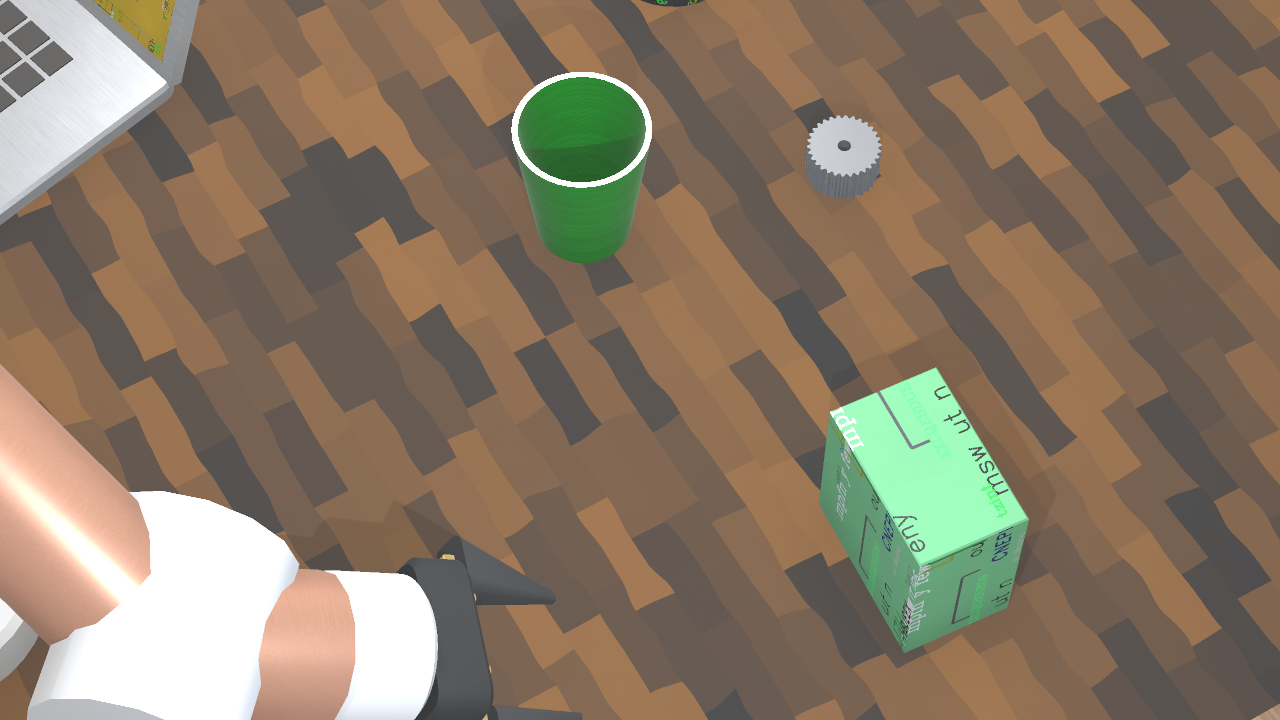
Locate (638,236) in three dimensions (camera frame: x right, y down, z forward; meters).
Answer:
(-0.001, -0.063, 1.556)

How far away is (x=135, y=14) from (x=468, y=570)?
16.75 inches

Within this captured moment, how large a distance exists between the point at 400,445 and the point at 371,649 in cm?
25.8

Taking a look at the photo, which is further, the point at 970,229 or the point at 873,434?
the point at 970,229

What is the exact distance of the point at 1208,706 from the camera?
1424 mm

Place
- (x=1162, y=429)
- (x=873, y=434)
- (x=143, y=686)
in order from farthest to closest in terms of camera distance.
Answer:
(x=1162, y=429)
(x=873, y=434)
(x=143, y=686)

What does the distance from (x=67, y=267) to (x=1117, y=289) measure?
534 mm

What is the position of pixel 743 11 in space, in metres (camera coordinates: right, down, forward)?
(0.056, -0.187, 1.629)

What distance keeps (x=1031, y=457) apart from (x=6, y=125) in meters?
0.554

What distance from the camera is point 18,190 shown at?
5.100 ft

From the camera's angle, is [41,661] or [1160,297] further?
[1160,297]

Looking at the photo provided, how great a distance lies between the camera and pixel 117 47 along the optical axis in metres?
1.601

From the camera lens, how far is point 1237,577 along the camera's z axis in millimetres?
1458

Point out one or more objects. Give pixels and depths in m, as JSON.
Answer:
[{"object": "gear", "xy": [843, 157], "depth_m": 1.555}]

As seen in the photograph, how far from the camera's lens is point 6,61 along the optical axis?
1.595m

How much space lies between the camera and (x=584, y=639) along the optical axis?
1.440m

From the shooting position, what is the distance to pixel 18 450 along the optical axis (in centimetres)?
118.7

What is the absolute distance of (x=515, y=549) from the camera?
1.464m
